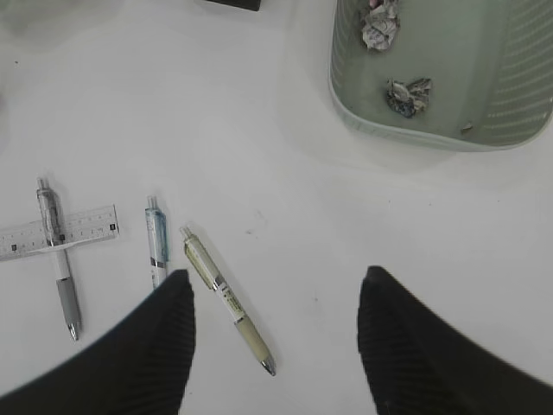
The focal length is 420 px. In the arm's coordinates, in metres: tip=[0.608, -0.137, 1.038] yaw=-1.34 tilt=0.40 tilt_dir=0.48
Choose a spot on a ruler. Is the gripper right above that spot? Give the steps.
Ruler: pixel (95, 225)
Spot straight below the gripper: (298, 208)
Error right in the image ≈ -0.186 m
Error up in the image ≈ -0.016 m
Image right, in the arm's axes = (cos(yaw), sin(yaw)) = (cos(-1.34), sin(-1.34)) = (0.229, -0.973)
Image up, in the arm's axes = (-sin(yaw), cos(yaw)) = (0.973, 0.229)
Move = error right * image right + error up * image up = -0.186 * (0.229, -0.973) + (-0.016) * (0.973, 0.229) = (-0.058, 0.177) m
New position = tip + move = (0.608, -0.137) + (-0.058, 0.177) = (0.550, 0.040) m
Distance to move = sqrt((-0.058)^2 + 0.177^2) = 0.186 m
Lined up (within 0.02 m)? 0.186 >= 0.02, so no
